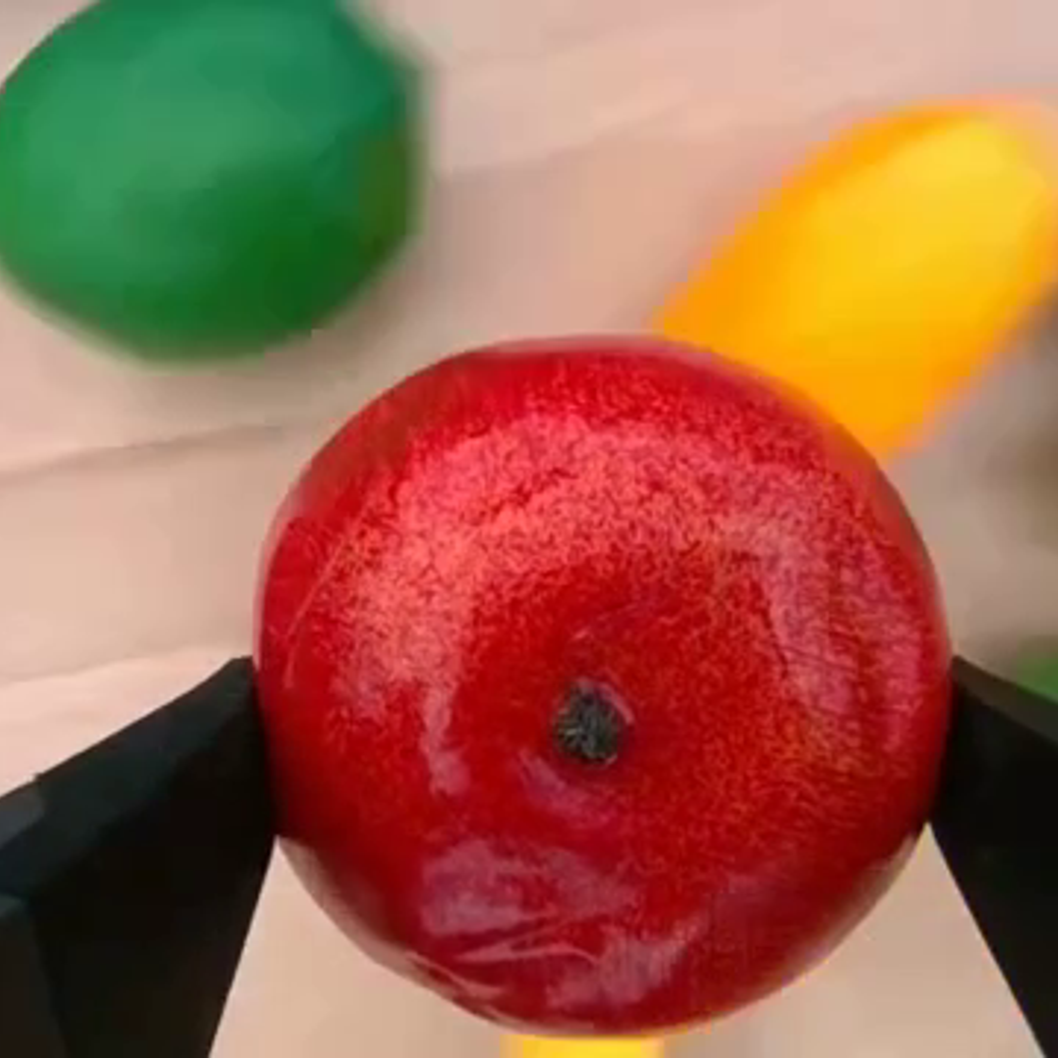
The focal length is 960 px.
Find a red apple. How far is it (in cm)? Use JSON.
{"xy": [606, 645], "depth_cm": 8.2}
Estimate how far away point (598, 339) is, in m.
0.094
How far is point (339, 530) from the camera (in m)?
0.089
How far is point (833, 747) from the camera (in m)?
0.083
